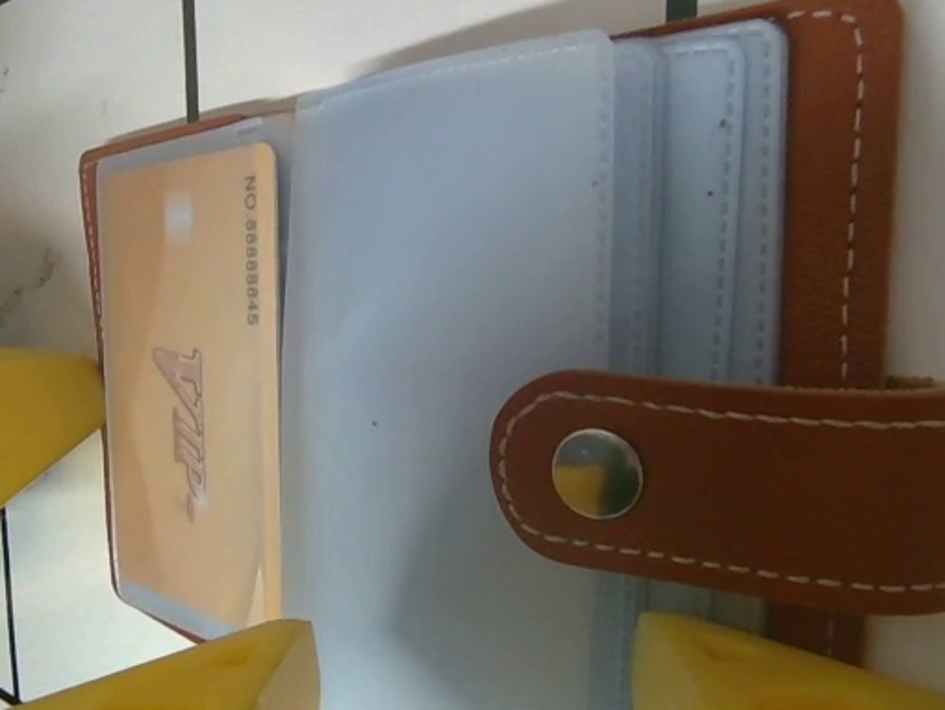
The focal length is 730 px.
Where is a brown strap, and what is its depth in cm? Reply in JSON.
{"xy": [812, 497], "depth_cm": 6.9}
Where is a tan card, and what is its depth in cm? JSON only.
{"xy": [189, 241], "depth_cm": 13.2}
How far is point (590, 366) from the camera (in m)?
0.085
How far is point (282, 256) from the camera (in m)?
0.120
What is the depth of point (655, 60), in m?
0.081
